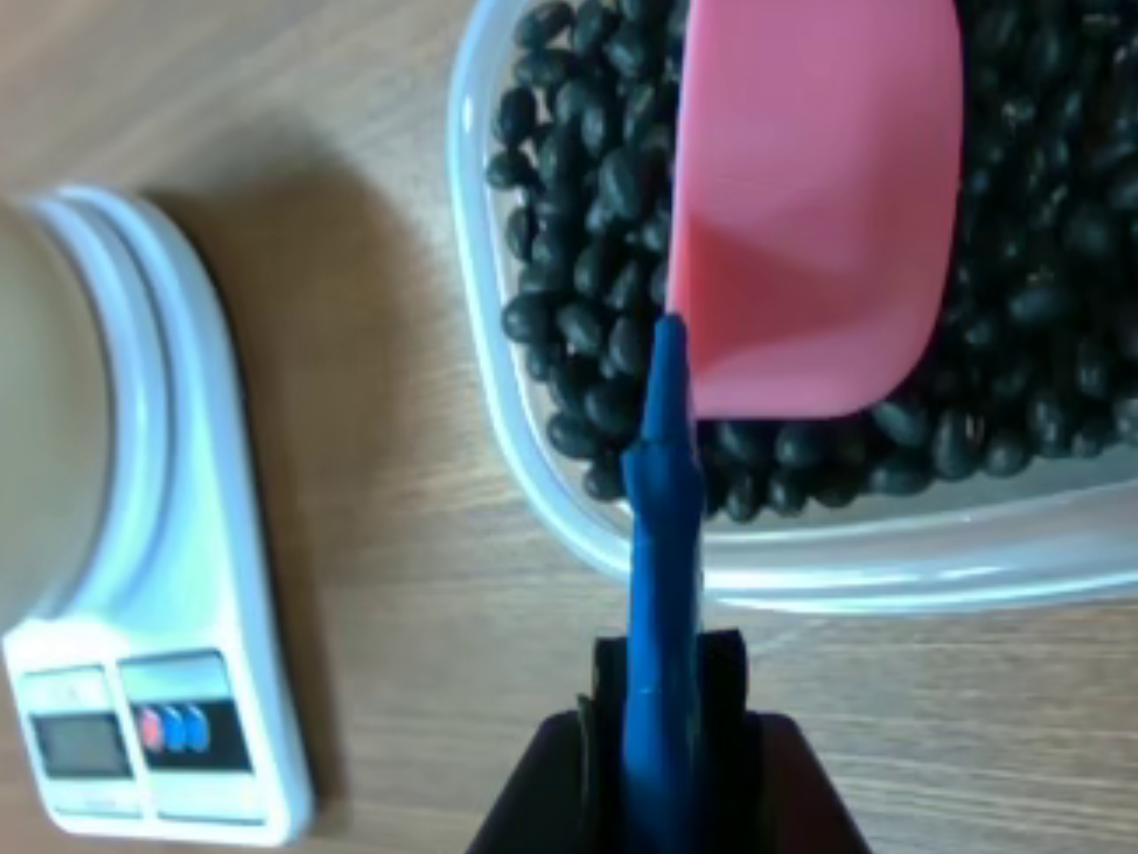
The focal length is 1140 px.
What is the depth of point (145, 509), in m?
0.338
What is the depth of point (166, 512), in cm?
34.6
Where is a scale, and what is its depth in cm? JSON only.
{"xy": [148, 670], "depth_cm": 36.1}
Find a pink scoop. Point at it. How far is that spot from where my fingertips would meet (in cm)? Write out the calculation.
Where the fingertips would meet: at (675, 771), depth ≈ 9.5 cm
Pink scoop: at (817, 152), depth ≈ 13.9 cm
Forward = object depth - fingertip depth = 13.9 - 9.5 = 4.4 cm
Right of the fingertips ≈ 1.7 cm
Down from the fingertips ≈ -6.0 cm
Straight-line distance = sqrt(forward^2 + right^2 + down^2) = sqrt(4.4^2 + 1.7^2 + (-6.0)^2) = 7.6 cm
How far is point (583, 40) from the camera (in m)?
0.182
